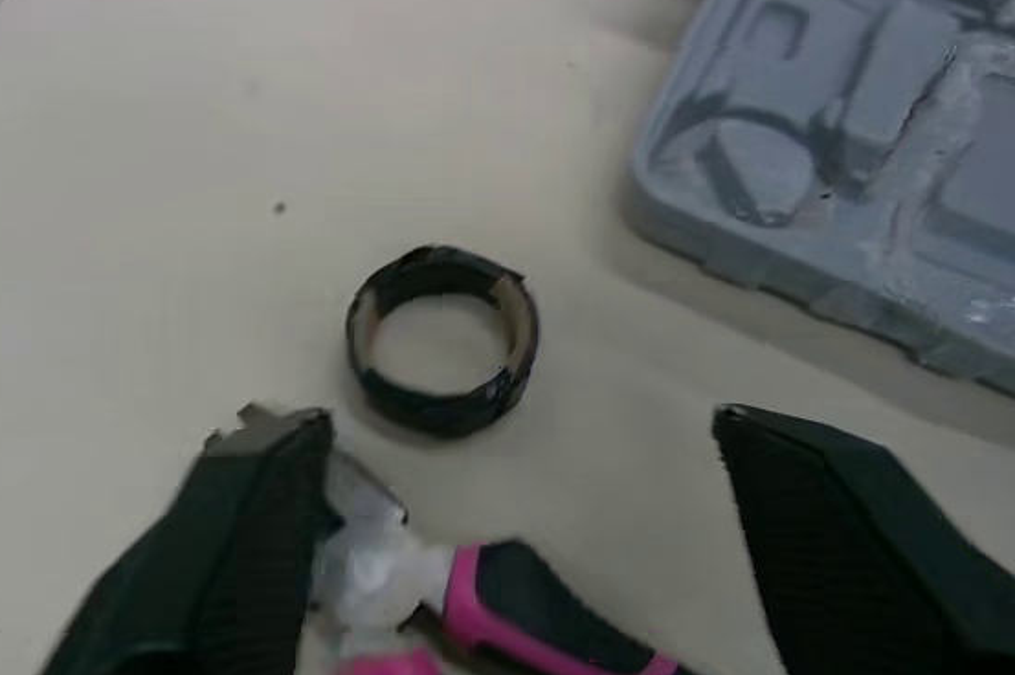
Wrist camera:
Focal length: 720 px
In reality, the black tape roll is 41 mm wide.
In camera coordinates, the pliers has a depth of 125 mm.
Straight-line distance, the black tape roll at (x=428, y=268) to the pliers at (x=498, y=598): 76 mm.
